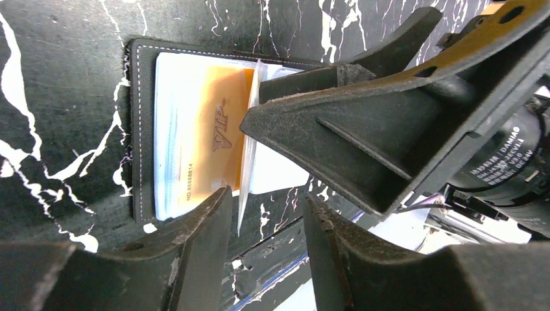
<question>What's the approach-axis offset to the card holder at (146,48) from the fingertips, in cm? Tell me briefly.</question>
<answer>Estimated 4.4 cm.</answer>
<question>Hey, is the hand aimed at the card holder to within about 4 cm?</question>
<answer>no</answer>
